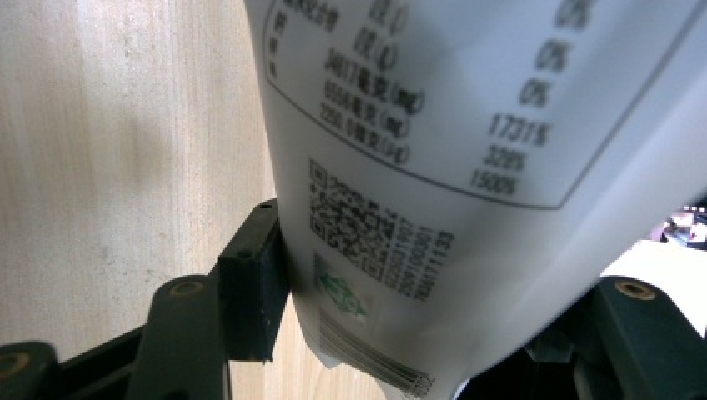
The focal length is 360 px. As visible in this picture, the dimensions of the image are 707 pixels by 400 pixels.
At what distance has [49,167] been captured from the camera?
4.73 inches

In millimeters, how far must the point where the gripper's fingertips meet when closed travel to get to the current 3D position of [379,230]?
55

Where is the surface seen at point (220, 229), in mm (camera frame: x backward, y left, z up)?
(-182, 66, -15)

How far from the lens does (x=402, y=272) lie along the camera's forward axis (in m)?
0.061

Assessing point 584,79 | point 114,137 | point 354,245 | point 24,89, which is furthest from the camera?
point 114,137

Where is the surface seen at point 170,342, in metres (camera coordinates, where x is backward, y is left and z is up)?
(-0.055, 0.028, -0.022)

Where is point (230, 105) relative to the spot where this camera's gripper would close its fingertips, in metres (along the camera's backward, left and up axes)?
(-0.062, 0.067, 0.052)

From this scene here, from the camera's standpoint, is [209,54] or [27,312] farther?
[209,54]

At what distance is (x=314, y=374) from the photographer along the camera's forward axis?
0.273 metres

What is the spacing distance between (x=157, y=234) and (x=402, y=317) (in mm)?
127

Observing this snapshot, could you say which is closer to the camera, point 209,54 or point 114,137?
point 114,137

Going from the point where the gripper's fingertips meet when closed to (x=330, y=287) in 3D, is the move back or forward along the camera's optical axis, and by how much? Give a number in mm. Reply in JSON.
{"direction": "back", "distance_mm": 38}

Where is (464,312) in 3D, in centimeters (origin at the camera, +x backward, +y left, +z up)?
(-6.3, -1.9, -2.0)

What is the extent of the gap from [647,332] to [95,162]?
0.163 m

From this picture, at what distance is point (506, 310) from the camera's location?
0.062 m

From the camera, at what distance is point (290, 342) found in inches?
9.59

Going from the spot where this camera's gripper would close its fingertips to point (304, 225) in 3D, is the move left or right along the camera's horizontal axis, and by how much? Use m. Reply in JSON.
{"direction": "left", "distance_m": 0.018}

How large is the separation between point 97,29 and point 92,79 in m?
0.017

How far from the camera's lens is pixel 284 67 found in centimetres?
5.1

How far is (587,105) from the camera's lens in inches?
1.51

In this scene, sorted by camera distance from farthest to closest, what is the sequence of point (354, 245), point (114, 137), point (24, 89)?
point (114, 137), point (24, 89), point (354, 245)

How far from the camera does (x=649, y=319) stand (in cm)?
6.1

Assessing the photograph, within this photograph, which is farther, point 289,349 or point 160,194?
point 289,349

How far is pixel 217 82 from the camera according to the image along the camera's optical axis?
0.546ft

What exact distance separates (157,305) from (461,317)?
0.053 meters

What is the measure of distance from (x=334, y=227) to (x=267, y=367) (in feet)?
0.655
